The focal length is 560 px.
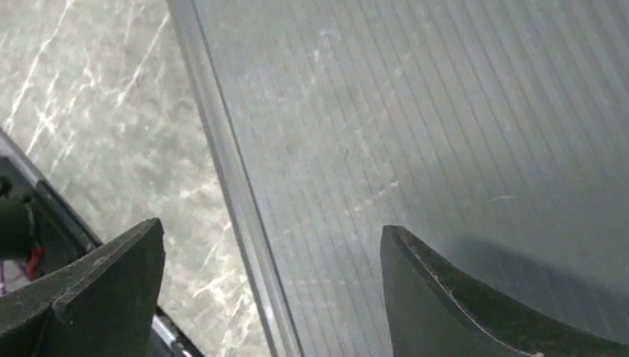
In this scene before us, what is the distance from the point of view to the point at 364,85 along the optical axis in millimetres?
196

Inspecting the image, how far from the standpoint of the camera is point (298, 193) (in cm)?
21.4

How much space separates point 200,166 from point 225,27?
18.7cm

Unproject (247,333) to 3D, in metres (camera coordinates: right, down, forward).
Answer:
(-0.046, 0.106, 0.380)

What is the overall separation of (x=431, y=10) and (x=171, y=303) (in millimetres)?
326

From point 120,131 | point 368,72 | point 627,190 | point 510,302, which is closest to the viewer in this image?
point 510,302

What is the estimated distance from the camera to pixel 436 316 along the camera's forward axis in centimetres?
9.2

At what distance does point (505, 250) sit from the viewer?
0.550 feet

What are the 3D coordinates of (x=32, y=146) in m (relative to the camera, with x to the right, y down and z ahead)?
(-0.295, -0.033, 0.566)

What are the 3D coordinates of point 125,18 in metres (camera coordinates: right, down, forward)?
(-0.161, -0.136, 0.462)

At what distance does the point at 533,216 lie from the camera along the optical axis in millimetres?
163

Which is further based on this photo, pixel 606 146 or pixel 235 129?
pixel 235 129

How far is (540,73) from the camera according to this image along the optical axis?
0.163 m

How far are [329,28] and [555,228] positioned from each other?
104 millimetres

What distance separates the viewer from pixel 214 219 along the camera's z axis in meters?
0.398

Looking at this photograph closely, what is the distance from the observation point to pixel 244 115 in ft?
0.748

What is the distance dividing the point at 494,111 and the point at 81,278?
126 millimetres

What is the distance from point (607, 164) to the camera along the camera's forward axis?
152 mm

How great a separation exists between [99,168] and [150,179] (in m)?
0.076

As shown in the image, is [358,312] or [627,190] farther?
[358,312]

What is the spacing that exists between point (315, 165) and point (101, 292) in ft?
0.387

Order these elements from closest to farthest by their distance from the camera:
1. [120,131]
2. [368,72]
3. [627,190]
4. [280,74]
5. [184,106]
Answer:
[627,190] → [368,72] → [280,74] → [184,106] → [120,131]

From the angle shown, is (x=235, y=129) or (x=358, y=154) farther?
(x=235, y=129)
